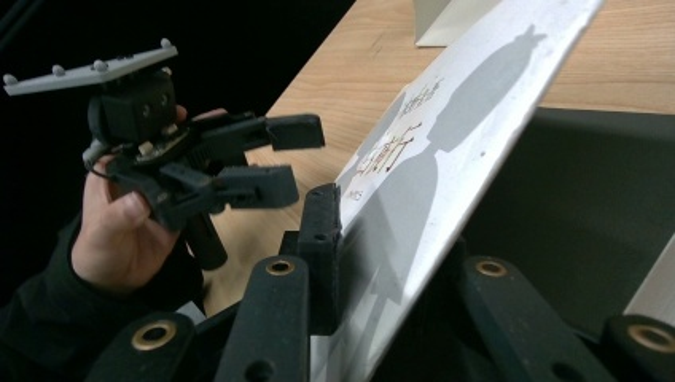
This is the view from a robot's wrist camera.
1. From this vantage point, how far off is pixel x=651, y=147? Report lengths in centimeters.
From the viewpoint of this photo, pixel x=651, y=147 is 13.6 cm away.
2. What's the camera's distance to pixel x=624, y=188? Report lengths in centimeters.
Seen from the camera, pixel x=624, y=188 lies at a depth of 13.4 cm.
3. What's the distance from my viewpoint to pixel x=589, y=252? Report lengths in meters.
In camera coordinates, pixel x=589, y=252 has a depth of 0.131 m.
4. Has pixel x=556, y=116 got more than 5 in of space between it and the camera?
Yes
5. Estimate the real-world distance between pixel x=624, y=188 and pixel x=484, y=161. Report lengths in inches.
The Euclidean distance from pixel x=624, y=188 to pixel x=484, y=161 measures 4.2 in.
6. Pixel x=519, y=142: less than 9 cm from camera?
No
